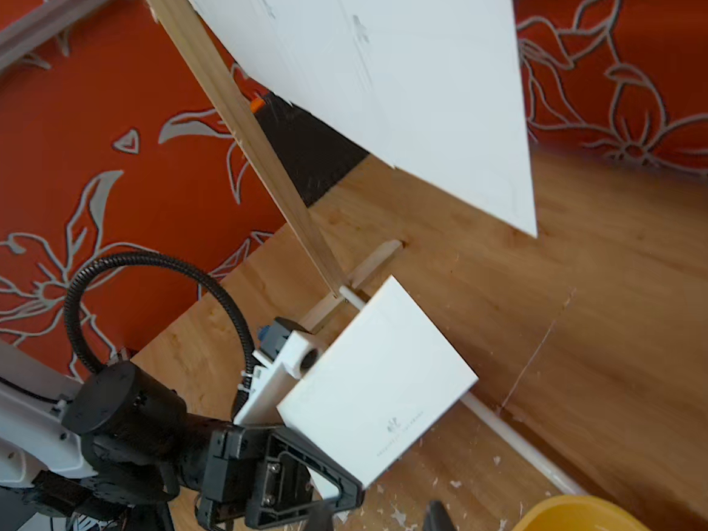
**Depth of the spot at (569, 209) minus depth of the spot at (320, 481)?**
That's about 24cm.

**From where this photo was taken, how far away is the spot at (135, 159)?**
72cm from the camera.

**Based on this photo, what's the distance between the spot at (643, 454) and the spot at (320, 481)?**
It comes to 27cm.

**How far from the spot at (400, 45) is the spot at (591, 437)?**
Close to 36cm.

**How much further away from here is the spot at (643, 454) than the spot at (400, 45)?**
17cm behind.

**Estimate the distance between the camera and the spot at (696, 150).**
49cm, roughly.

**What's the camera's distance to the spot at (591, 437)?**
35cm or so.

